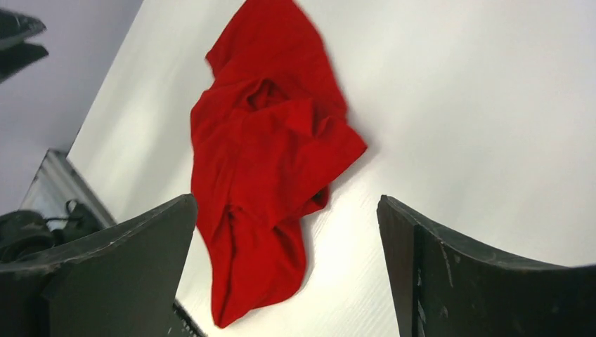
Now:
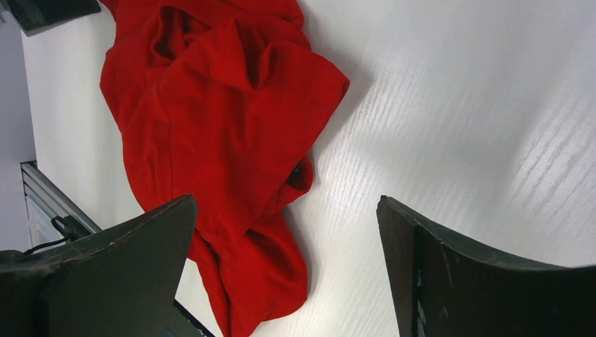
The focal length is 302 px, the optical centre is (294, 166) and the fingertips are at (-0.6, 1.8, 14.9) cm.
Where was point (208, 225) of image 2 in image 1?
[256, 212]
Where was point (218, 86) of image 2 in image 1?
[286, 131]
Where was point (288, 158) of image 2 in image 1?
[317, 184]
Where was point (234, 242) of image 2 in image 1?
[270, 227]
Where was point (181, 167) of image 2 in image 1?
[242, 174]
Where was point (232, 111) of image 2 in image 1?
[289, 148]
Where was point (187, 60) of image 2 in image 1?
[273, 111]
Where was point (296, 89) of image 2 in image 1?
[335, 144]
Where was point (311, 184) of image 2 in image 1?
[324, 206]
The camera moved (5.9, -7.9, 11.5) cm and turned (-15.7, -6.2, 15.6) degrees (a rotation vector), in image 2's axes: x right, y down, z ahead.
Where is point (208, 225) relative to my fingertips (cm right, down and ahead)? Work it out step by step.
Match in image 1: (256, 212)
Lens distortion: small
Without the rotation = (256, 212) rotated by (15.7, 6.2, -15.6) degrees = (291, 134)
Parallax in y = 134 - 225 = -91 px
Pixels from centre = 134 - 166 = -32 px
Depth = (focal length · move down - pixels from centre · move ahead) / parallax = (302 · (-7.9) - (-32) · 11.5) / (-91) = (-2385.8 - (-368)) / (-91) = -2017.8 / (-91) = 22.2 cm
Right of the camera = (x - centre x) · depth / focal length = (208 - 294) · 22.2 / 302 = -6.3 cm
Down from the camera = (y - centre y) · depth / focal length = (225 - 166) · 22.2 / 302 = 4.3 cm
From the fingertips = (right, down, depth) - fingertips = (-6.3, 4.3, 22.2) - (-0.6, 1.8, 14.9) = (-5.7, 2.5, 7.3) cm
Between the fingers? no
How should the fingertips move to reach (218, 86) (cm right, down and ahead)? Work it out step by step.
Match in image 1: (286, 131)
Lens distortion: small
Without the rotation = (286, 131) rotated by (15.7, 6.2, -15.6) degrees = (297, 42)
Parallax in x = 297 - 218 = 79 px
Pixels from centre = 297 - 294 = 3 px
Depth = (focal length · move right - pixels from centre · move ahead) / parallax = (302 · 5.9 - 3 · 11.5) / 79 = (1781.8 - 34.5) / 79 = 1747.3 / 79 = 22.1 cm
Right of the camera = (x - centre x) · depth / focal length = (218 - 294) · 22.1 / 302 = -5.6 cm
Down from the camera = (y - centre y) · depth / focal length = (86 - 166) · 22.1 / 302 = -5.9 cm
From the fingertips = (right, down, depth) - fingertips = (-5.6, -5.9, 22.1) - (-0.6, 1.8, 14.9) = (-5.0, -7.7, 7.2) cm
Between the fingers? no
